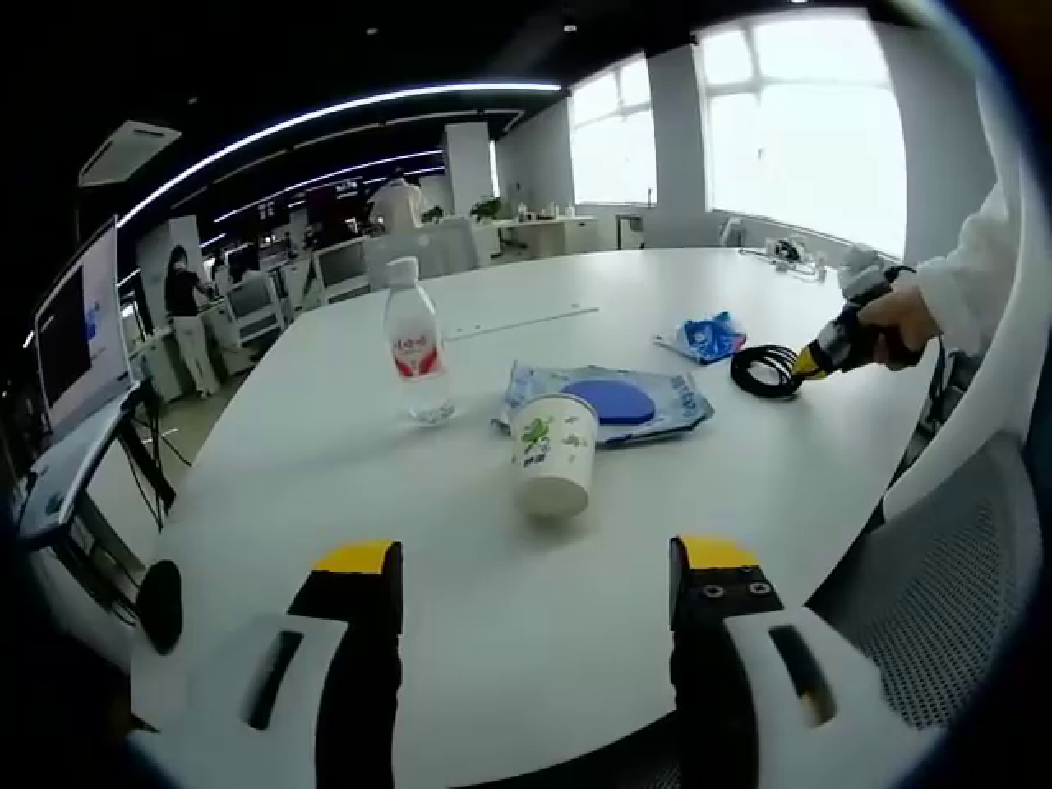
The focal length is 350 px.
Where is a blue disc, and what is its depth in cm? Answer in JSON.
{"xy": [622, 403], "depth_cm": 35.5}
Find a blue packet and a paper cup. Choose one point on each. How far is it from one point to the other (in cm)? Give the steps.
Blue packet: pixel (707, 341), depth ~ 46.8 cm
Paper cup: pixel (553, 428), depth ~ 25.1 cm
Offset in the image plane ~ 26.3 cm
Depth offset = 46.8 - 25.1 = 21.7 cm
Total distance = sqrt(offset in the image plane**2 + depth offset**2) = sqrt(26.3**2 + 21.7**2) = 34.1 cm
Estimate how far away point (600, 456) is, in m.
0.31
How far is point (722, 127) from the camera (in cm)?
187.0
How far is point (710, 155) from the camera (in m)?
2.11
